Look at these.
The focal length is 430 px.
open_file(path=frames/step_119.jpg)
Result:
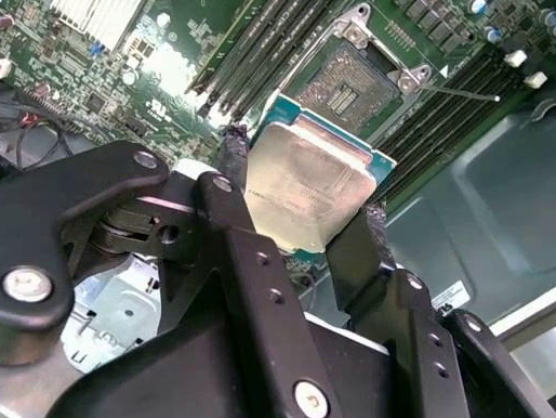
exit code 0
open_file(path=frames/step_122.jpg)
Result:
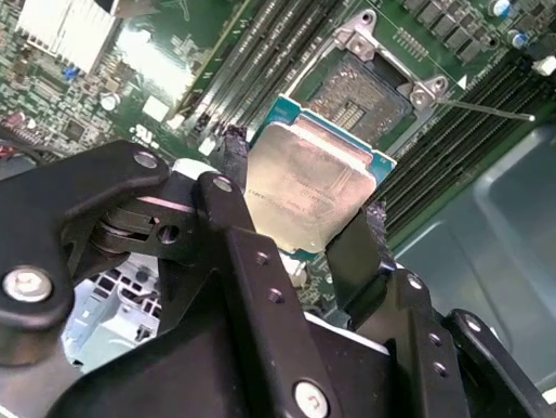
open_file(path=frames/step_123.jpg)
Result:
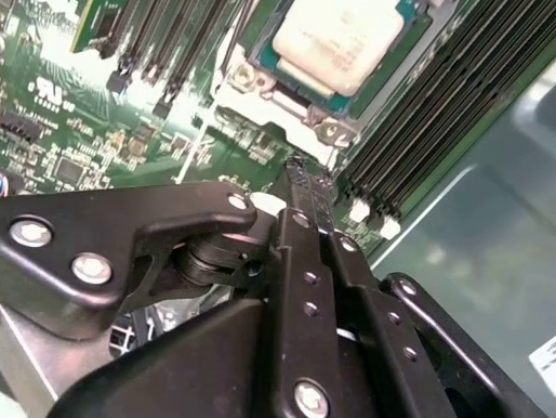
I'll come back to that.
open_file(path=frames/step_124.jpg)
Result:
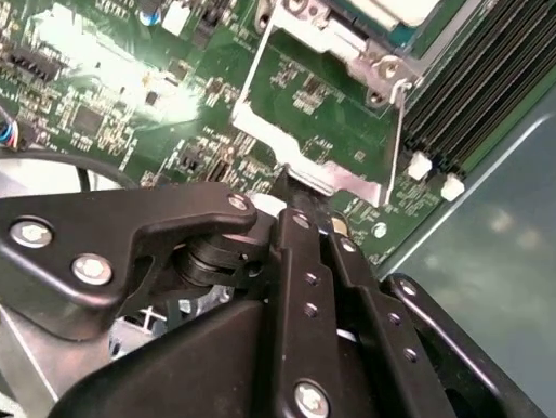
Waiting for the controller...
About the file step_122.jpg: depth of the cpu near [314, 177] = 14.3 cm
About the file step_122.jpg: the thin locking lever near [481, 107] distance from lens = 25.2 cm
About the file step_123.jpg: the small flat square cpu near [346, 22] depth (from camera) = 17.5 cm
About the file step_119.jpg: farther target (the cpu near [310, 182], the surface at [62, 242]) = The cpu near [310, 182]
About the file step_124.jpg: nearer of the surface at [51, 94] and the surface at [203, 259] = The surface at [203, 259]
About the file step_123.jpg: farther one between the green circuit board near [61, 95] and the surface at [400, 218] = The surface at [400, 218]
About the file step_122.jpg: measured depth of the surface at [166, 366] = 6.1 cm
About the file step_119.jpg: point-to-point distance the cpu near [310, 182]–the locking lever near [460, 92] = 18.9 cm
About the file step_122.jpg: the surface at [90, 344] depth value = 25.7 cm
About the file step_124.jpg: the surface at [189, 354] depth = 6.7 cm
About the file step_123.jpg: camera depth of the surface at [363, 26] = 17.6 cm
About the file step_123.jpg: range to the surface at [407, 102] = 20.0 cm
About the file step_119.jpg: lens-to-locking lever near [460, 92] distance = 28.4 cm
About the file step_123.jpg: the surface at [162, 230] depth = 9.1 cm
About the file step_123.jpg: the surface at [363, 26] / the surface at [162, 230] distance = 13.0 cm
